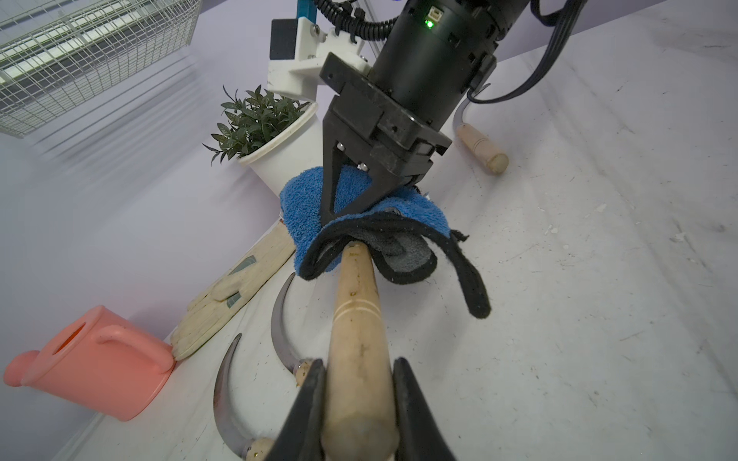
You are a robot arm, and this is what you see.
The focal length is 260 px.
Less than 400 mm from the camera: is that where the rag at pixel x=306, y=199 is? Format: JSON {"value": true}
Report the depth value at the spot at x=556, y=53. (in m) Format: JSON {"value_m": 0.132}
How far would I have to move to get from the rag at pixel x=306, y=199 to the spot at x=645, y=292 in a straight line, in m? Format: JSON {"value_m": 0.225}
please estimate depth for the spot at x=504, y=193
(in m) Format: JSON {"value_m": 0.271}
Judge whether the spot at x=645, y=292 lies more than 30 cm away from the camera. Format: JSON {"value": false}
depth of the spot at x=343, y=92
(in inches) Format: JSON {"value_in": 5.3}
